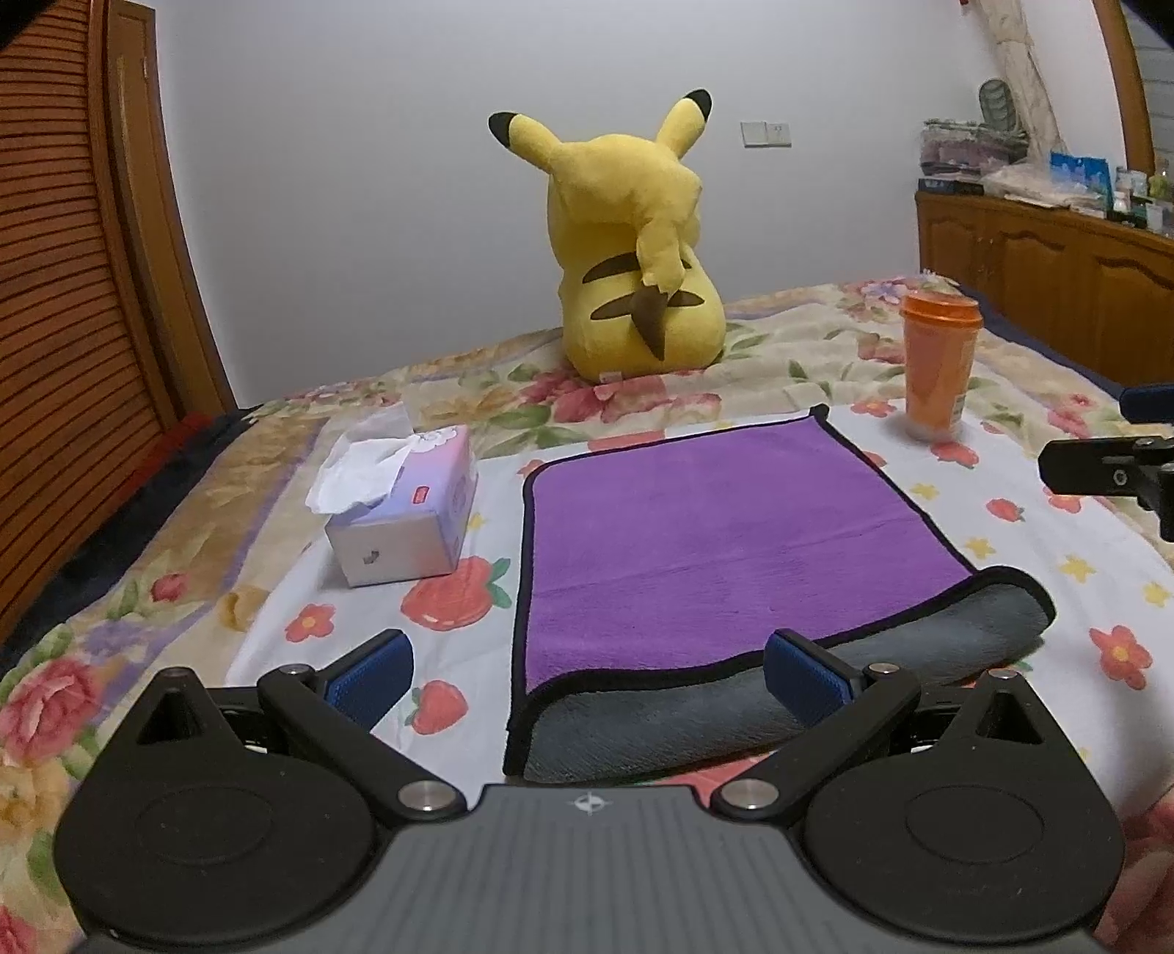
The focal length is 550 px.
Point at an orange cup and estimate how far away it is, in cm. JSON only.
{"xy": [943, 326], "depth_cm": 37.9}
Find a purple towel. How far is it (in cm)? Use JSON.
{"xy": [670, 555], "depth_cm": 36.3}
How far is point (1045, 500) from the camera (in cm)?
33.8
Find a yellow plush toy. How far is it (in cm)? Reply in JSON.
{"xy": [642, 306], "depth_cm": 65.8}
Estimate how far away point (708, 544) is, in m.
0.367
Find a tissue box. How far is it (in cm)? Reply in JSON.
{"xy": [409, 534], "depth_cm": 36.9}
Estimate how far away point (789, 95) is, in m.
1.323
